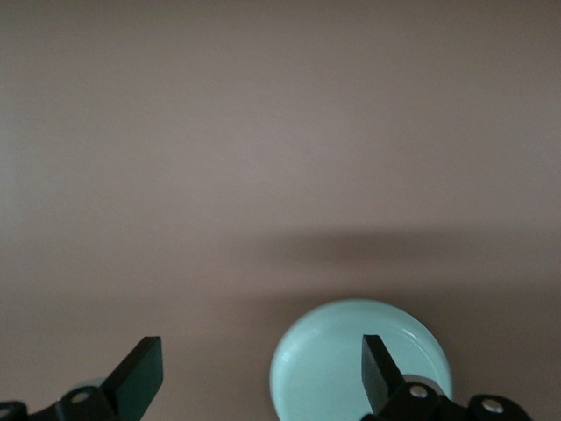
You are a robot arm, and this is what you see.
What's the 3D distance point [259, 259] to point [406, 338] (mm)? 163
I'd like the distance from the camera to point [406, 338]. Answer in mm. 326
Measure point [359, 187] to point [16, 297], straight line. Answer in mm. 393
Estimate the distance between the camera and point [53, 146]. Answer in mm. 356
How far does the camera sit from point [16, 297] (mm)? 375
Please determine how far apart point [490, 319] and point [53, 146] are. Answer in mm. 482
Give me the range from the camera to point [490, 319]. Answer in mm. 332
Give me the range from the camera to point [259, 259]. Answer in mm. 346
